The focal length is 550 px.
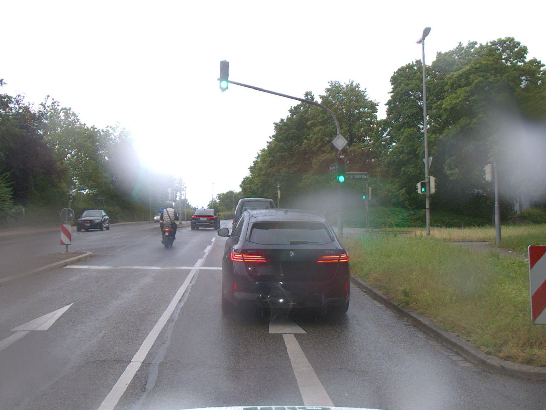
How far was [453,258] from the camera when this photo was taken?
12097mm

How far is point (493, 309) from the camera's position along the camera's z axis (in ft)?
20.9

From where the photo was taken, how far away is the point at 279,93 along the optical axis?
17847 millimetres

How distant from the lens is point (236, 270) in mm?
7175

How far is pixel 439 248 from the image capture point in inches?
560

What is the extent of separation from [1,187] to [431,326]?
108ft

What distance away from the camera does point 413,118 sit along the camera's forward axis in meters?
48.0

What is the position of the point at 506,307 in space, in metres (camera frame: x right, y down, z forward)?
(2.66, 1.11, 6.38)

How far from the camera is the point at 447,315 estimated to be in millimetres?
6981

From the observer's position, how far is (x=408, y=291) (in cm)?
862

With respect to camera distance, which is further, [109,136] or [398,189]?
[109,136]

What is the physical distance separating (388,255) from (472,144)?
100ft

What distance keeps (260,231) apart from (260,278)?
0.59 m

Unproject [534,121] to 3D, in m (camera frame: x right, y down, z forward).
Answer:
(7.95, -2.41, 16.94)

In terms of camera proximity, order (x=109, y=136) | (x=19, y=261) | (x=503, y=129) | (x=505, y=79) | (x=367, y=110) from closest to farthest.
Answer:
(x=19, y=261), (x=503, y=129), (x=505, y=79), (x=367, y=110), (x=109, y=136)

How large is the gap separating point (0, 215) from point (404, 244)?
27744 mm

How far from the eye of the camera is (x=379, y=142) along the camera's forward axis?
51.3m

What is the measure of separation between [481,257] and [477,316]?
3.68 metres

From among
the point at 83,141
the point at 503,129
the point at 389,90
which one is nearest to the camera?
the point at 503,129

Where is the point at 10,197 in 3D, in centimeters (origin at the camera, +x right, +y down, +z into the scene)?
(-1656, -42, 3429)

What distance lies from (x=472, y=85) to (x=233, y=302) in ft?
126

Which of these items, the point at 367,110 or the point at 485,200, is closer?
the point at 485,200

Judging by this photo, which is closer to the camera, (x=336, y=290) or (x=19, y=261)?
(x=336, y=290)
